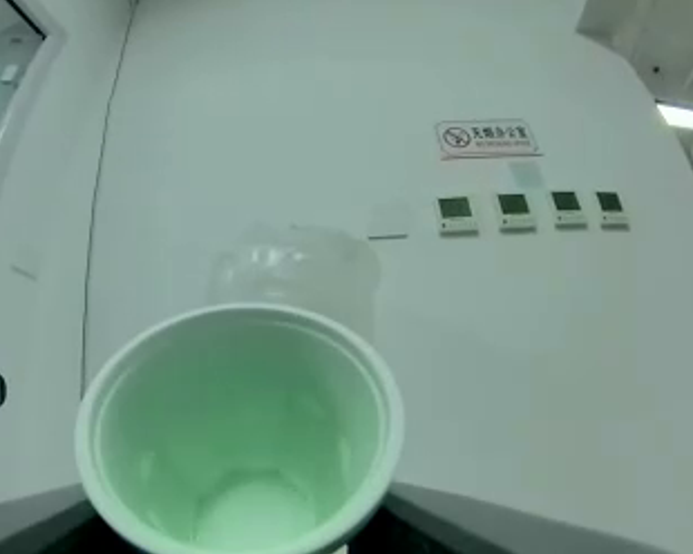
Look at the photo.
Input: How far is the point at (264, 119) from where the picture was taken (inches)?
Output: 35.9 in
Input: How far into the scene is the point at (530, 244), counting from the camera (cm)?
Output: 77.6 cm
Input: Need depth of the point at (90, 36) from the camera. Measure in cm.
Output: 101.2 cm
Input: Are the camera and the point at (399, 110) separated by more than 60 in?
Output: nope
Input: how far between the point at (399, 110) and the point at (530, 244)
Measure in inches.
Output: 18.9 in
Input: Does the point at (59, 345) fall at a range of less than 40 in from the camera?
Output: yep
